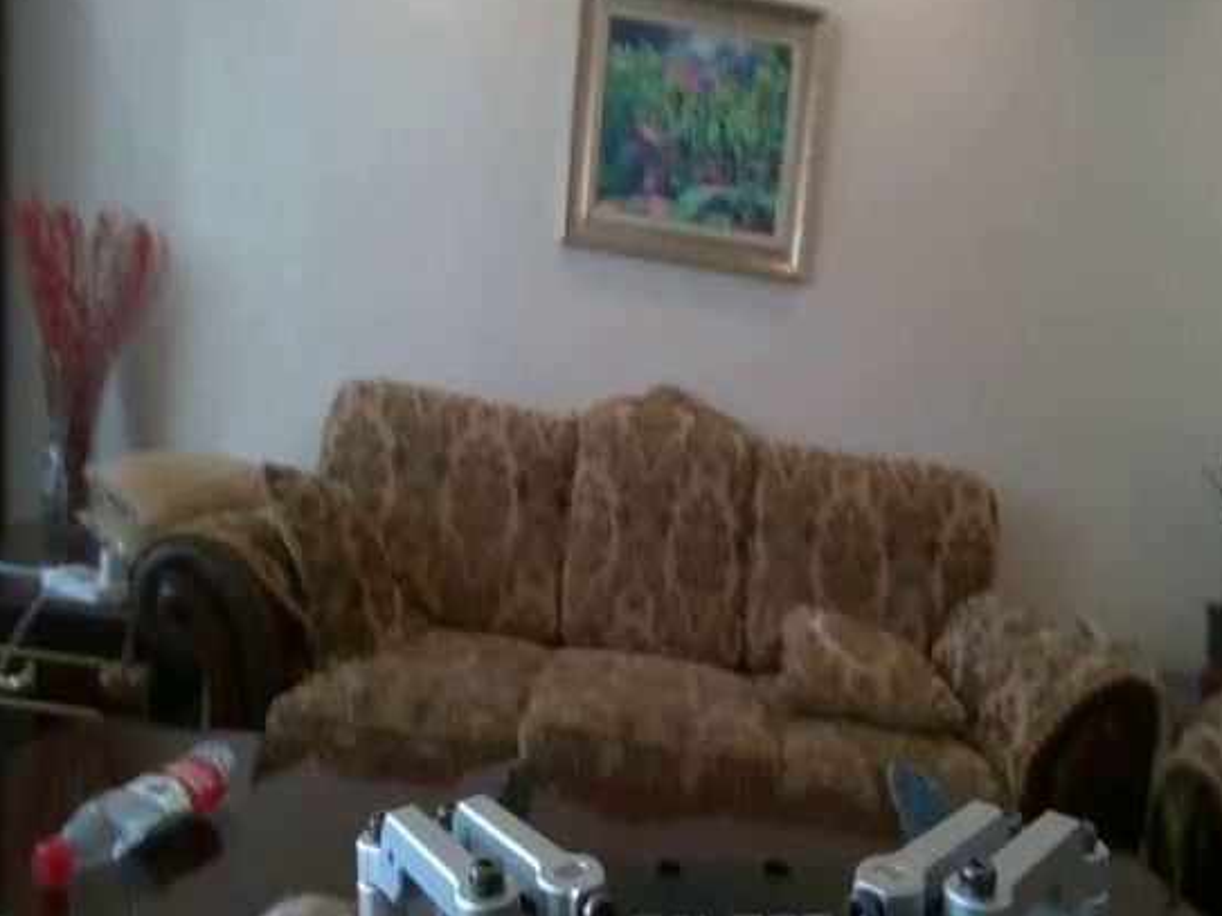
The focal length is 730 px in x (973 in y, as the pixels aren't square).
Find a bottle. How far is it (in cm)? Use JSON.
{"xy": [118, 818], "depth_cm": 78.3}
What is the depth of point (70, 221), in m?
2.19
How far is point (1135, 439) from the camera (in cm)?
247.8
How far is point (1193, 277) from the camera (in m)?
2.44
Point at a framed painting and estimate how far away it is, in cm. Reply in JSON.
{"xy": [698, 79], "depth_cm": 234.3}
